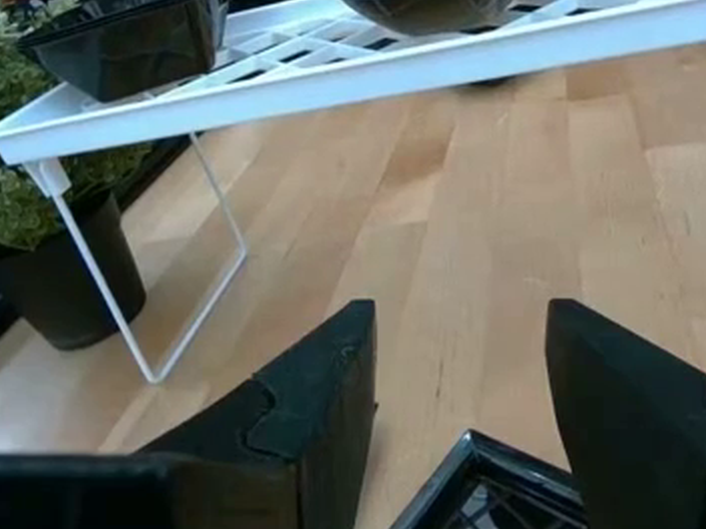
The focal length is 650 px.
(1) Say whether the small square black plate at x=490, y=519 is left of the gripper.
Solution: No
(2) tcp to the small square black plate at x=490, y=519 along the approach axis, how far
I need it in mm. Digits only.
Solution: 81
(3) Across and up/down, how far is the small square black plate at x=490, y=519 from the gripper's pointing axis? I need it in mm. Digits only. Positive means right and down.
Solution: [21, 121]
